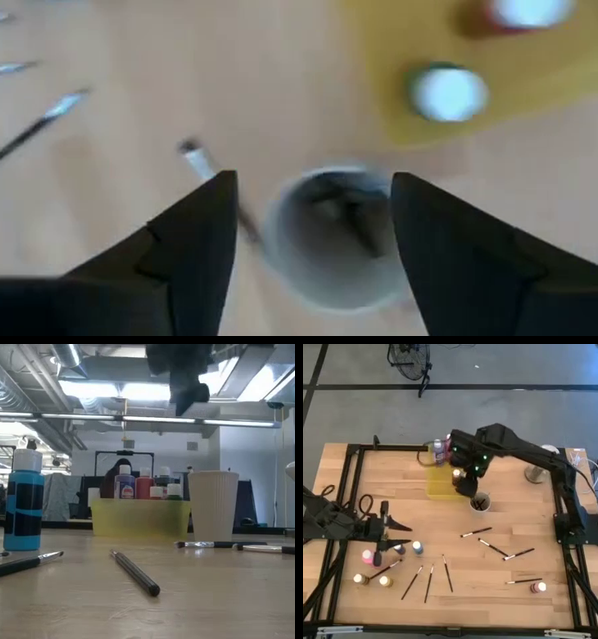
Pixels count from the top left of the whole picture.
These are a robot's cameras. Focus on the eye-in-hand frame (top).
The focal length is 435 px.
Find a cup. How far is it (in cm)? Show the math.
Location: (340, 240)
Edge pixels: (316, 169), (341, 310)
Apparent size = √((341 - 316)² + (310 - 169)²) = 143 px
Actual size ≈ 8.0 cm
Depth = focal length · actual size / apparent size = 435 · 8.0 / 143 = 24.3 cm
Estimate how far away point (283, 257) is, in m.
0.244
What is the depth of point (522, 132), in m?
0.310
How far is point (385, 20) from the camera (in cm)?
31.5
